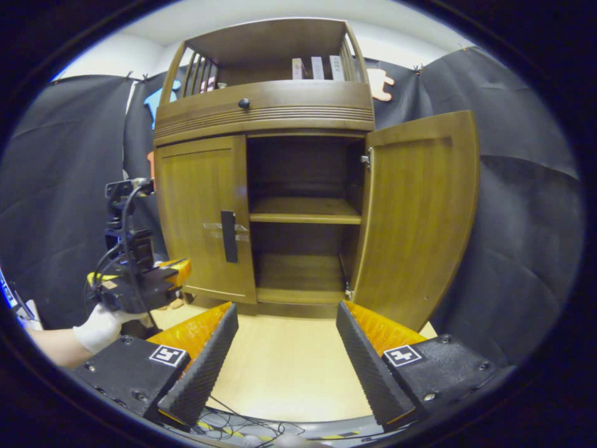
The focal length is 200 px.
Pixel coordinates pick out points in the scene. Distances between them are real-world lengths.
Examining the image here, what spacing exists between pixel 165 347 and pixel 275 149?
2.445 feet

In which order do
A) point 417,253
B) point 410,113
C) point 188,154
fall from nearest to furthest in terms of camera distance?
point 417,253 → point 188,154 → point 410,113

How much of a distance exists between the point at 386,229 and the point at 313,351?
0.423m

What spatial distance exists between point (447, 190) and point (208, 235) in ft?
1.666

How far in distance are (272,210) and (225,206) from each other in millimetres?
124

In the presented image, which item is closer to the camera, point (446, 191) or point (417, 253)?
point (446, 191)

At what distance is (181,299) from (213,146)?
615 mm

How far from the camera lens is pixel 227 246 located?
445 mm

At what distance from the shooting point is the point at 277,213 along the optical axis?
1.566 feet

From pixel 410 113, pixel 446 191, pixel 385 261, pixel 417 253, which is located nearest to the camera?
pixel 446 191

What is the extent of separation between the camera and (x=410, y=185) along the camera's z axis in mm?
255

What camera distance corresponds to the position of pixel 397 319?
265 mm

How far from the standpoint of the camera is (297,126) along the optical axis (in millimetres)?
373

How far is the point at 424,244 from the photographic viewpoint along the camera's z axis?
226mm

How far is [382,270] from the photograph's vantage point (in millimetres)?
351

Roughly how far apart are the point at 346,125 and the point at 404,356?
437mm

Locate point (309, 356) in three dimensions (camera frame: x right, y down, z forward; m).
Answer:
(0.037, 0.411, 0.428)

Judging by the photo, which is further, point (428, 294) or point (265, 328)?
point (265, 328)

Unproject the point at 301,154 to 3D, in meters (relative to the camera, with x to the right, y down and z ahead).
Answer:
(0.013, -0.299, 0.703)

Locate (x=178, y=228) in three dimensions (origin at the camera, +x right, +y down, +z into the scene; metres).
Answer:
(-0.325, 0.013, 0.468)

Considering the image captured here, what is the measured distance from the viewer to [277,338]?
49.2 cm

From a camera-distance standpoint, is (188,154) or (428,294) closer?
(428,294)

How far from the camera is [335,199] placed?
0.673 meters
